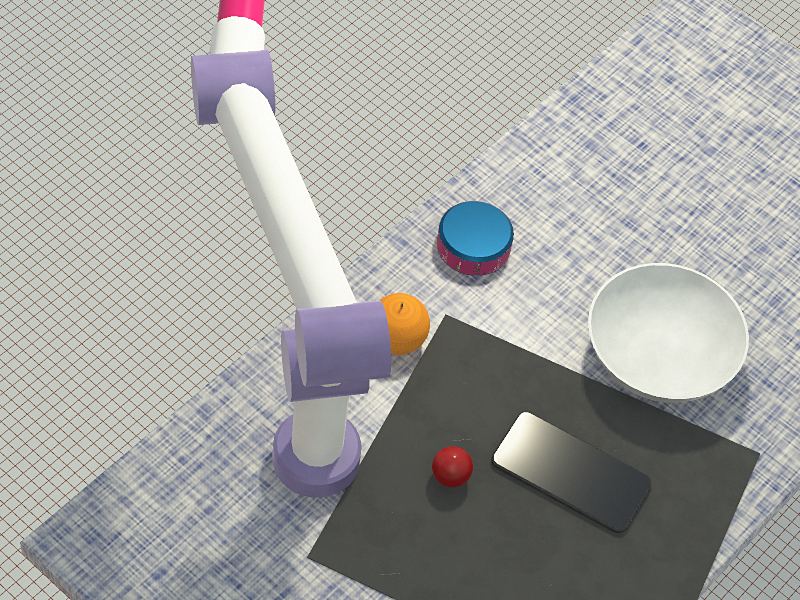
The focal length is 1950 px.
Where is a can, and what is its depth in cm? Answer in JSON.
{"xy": [475, 238], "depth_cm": 218.9}
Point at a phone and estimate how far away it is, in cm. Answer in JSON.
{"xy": [571, 472], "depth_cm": 206.0}
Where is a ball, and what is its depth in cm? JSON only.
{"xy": [452, 466], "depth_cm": 201.5}
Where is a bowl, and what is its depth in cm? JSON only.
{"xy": [668, 332], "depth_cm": 217.6}
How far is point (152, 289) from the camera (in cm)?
293.4
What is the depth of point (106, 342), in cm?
287.5
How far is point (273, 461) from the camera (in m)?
2.034
